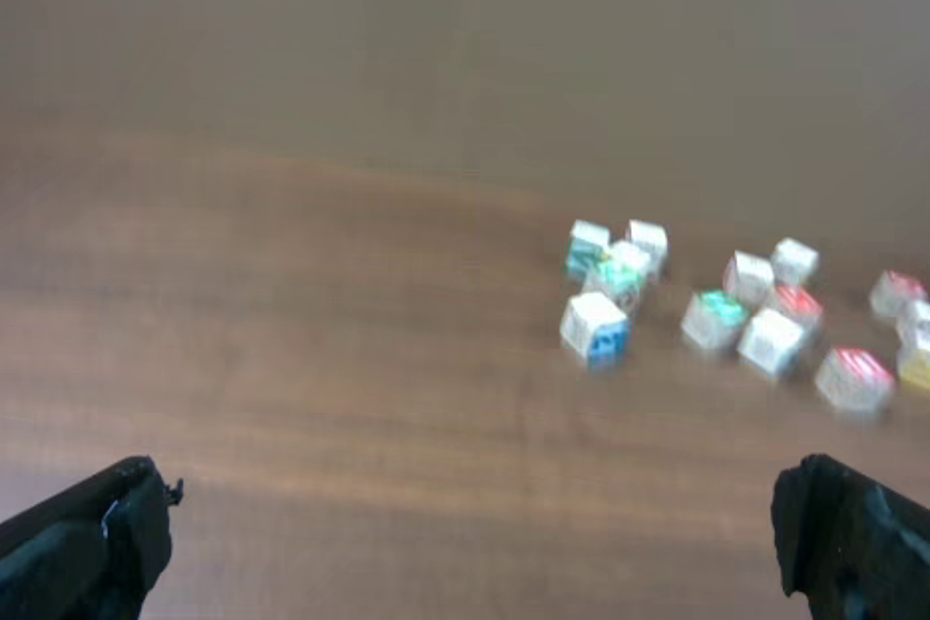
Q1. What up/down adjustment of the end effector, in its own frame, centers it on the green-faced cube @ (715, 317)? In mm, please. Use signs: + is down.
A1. 163

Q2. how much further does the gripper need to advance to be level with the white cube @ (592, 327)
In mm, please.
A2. 283

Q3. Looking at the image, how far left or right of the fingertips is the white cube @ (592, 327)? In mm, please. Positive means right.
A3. 71

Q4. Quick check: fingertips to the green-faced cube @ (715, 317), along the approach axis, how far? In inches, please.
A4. 12.7

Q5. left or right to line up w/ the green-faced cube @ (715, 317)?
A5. right

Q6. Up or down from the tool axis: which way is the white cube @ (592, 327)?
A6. down

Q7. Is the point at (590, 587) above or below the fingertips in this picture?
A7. below

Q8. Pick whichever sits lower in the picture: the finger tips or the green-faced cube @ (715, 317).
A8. the finger tips

